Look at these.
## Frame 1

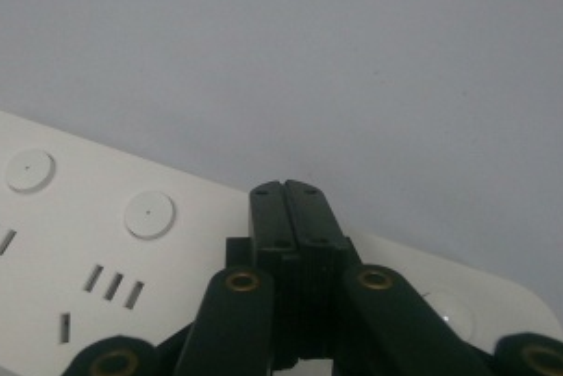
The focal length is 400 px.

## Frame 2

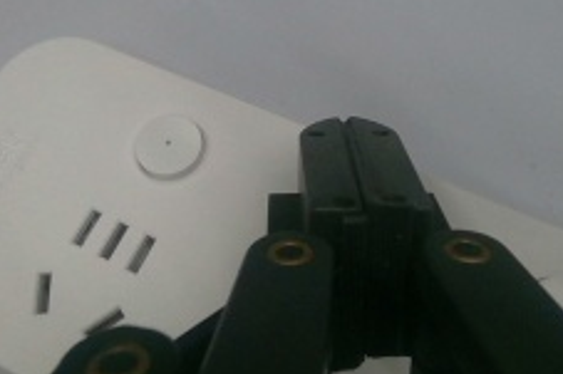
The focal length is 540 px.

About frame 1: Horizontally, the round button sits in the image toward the left.
